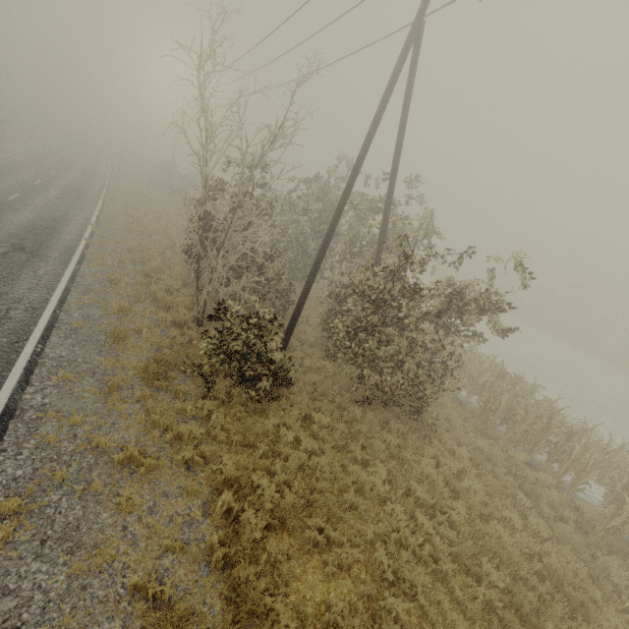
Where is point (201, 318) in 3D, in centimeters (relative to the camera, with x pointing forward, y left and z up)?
(1102, 394, -15)

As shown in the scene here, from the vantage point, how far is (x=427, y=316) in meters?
7.70

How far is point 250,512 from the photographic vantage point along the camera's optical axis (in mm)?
5328

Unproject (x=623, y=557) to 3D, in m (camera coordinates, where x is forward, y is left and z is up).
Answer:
(8.14, -8.00, -6.30)

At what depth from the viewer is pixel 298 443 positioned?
8070 mm

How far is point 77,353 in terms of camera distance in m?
8.15

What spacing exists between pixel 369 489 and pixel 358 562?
1.46m

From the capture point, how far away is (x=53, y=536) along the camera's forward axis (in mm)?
4578

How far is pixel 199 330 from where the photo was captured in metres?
11.1

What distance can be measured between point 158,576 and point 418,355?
7016 millimetres

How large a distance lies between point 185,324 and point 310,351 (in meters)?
4.68

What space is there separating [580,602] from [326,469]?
5.49 meters

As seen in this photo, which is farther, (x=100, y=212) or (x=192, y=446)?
(x=100, y=212)

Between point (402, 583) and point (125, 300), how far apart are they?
11.5m

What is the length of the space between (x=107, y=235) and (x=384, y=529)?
1886 centimetres

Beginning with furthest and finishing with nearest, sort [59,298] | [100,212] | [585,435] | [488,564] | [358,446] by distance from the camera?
1. [100,212]
2. [585,435]
3. [59,298]
4. [358,446]
5. [488,564]

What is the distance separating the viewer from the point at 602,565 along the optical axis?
23.5ft

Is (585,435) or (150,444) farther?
(585,435)

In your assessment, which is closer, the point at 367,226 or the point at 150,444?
the point at 150,444

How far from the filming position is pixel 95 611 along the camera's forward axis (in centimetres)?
402

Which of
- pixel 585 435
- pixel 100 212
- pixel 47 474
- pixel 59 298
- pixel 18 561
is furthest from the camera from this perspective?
pixel 100 212

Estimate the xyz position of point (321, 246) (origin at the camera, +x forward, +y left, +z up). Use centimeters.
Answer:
(1012, -24, 220)
